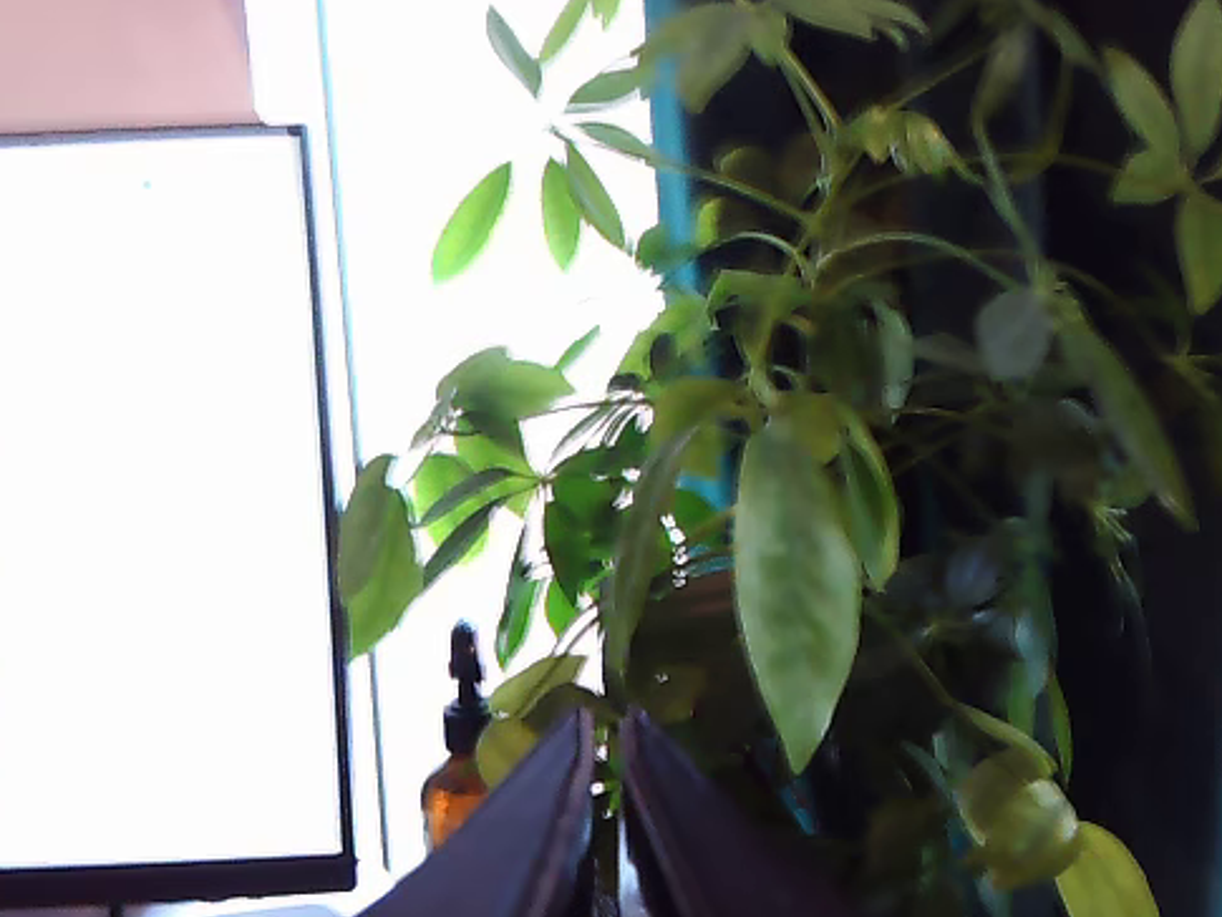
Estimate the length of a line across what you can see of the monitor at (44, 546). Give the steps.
True size ≈ 32.5 cm
Endpoints: (26, 140), (60, 903)
Size in the image = √((60 - 26)² + (903 - 140)²) = 764 px
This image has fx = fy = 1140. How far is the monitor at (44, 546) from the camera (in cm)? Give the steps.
Depth = focal length · true size / size in the image = 1140 · 32.5 / 764 = 48.5 cm
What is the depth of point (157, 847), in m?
0.499
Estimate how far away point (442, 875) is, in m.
0.091
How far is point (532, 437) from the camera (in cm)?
59.6
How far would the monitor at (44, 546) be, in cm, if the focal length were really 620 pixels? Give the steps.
Depth = focal length · true size / size in the image = 620 · 32.5 / 764 = 26.4 cm
